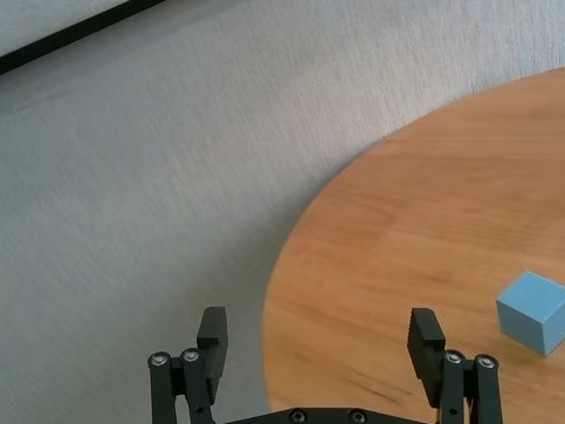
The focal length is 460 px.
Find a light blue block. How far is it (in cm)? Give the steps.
Position in the image: (535, 306)
Edges: (520, 343), (551, 281)
Apparent size = √((551 − 520)² + (343 − 281)²) = 69 px
Actual size ≈ 4.1 cm
Depth = focal length × actual size ÷ apparent size = 460 × 4.1 ÷ 69 = 27.3 cm
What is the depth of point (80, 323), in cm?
52.8
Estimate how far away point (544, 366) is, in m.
0.261
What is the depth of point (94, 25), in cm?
38.8
